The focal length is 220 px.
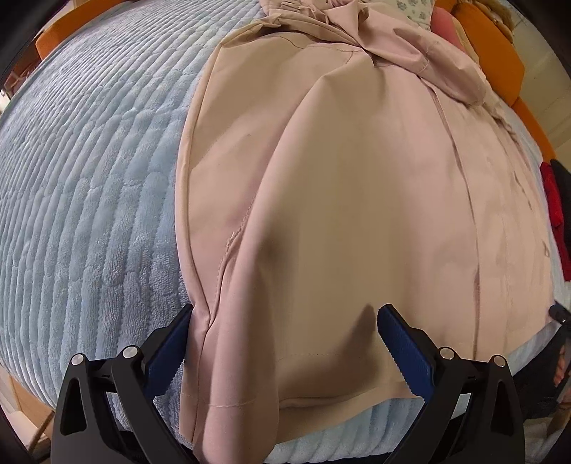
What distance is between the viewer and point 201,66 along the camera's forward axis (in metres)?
0.159

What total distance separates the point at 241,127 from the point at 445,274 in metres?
0.158

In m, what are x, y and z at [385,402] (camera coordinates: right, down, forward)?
(0.061, 0.097, 0.101)

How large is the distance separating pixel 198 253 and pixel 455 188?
0.588 feet

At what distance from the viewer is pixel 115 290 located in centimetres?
10.2

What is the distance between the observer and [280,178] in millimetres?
92

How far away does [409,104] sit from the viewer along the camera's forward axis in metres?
0.150

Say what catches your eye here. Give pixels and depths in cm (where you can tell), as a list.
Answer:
- pale blue ribbed bedspread [89,196]
- beige coat [357,213]: 11.7 cm

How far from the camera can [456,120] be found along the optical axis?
15.5cm

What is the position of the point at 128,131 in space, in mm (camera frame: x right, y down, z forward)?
(-137, -99, 132)

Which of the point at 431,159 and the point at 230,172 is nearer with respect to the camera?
the point at 230,172

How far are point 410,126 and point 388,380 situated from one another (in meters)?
0.190

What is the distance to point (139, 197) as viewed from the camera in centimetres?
12.0

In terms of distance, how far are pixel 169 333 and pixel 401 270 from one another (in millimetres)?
126

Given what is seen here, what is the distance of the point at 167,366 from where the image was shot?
0.219ft

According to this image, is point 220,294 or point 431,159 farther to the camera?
point 431,159

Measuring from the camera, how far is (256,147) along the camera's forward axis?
11.2 centimetres
